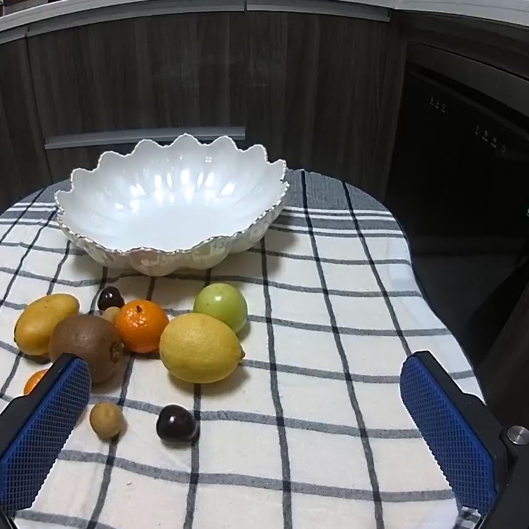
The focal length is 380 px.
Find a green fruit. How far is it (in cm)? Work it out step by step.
Location: (217, 299)
Edges: (199, 292), (247, 315)
Span in the image = √((247 - 199)² + (315 - 292)²) = 53 px
True span ≈ 4.6 cm
Distance = focal length · true span / span in the image = 380 · 4.6 / 53 = 33.0 cm
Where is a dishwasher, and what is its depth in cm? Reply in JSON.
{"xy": [484, 156], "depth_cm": 51.3}
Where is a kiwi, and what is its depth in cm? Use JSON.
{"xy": [88, 338], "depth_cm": 26.3}
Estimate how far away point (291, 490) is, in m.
0.210
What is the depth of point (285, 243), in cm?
44.6
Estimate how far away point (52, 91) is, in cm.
86.6
